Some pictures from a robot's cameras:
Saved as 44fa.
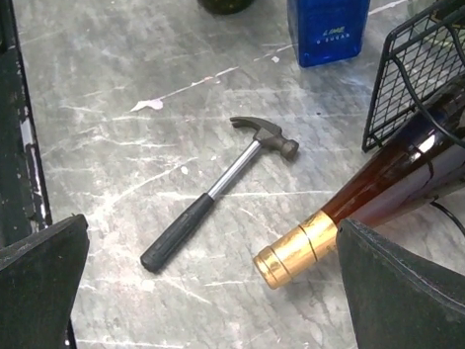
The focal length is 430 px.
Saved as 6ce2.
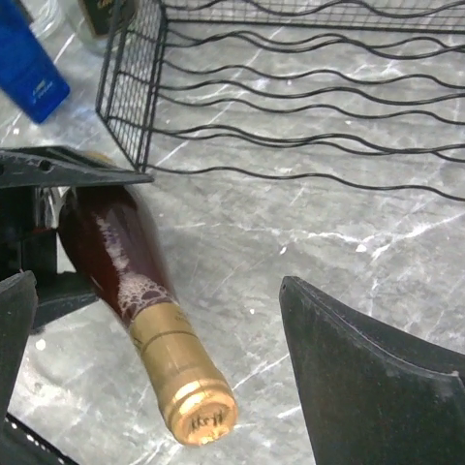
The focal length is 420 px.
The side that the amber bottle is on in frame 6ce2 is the left.
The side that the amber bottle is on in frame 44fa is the right.
